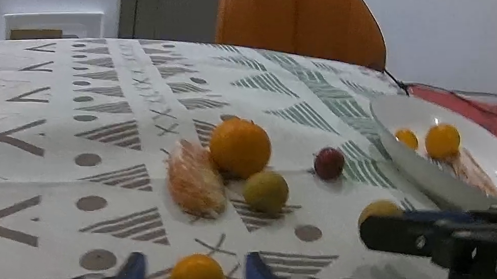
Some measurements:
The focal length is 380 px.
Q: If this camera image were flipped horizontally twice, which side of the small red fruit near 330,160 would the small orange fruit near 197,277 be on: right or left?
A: Left.
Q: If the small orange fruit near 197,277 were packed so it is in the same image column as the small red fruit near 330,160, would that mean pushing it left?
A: No.
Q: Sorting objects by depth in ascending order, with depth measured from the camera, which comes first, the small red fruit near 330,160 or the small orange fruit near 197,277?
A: The small orange fruit.
